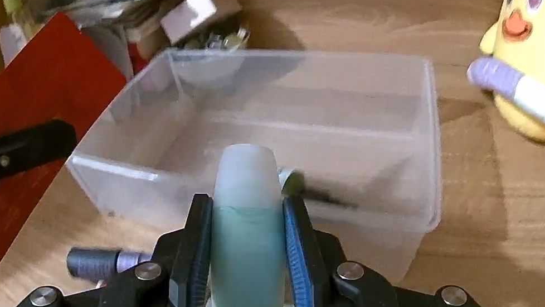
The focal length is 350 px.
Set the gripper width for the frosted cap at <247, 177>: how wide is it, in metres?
0.022 m
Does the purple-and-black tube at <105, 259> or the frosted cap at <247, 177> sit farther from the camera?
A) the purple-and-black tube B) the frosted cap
A
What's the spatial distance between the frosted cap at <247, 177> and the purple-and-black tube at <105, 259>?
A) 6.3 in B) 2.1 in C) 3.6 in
A
